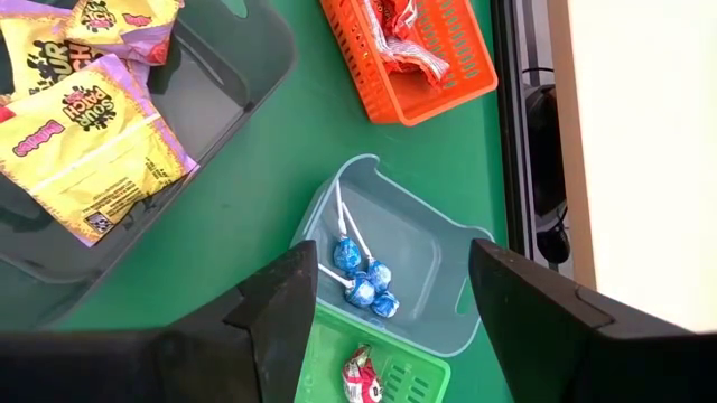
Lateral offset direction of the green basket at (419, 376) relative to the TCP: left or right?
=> right
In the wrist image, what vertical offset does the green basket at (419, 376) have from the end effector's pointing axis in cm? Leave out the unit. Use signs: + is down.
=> 16.8
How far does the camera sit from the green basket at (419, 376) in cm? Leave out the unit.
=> 27.7
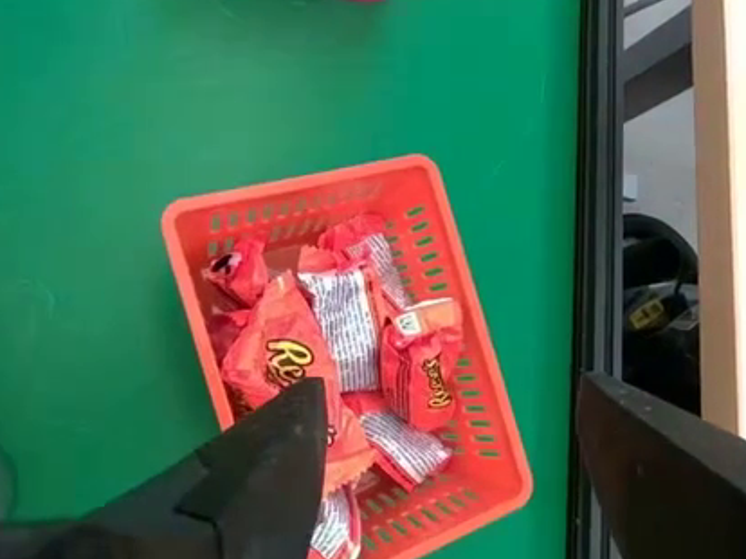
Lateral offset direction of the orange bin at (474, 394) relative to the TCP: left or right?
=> right
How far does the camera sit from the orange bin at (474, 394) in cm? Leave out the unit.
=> 25.6
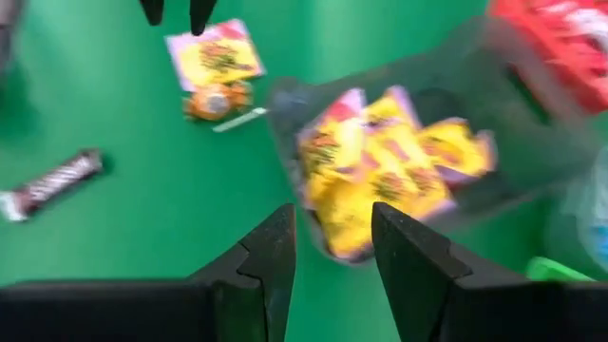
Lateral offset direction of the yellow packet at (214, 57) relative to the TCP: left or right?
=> left
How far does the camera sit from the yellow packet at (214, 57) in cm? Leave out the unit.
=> 31.8
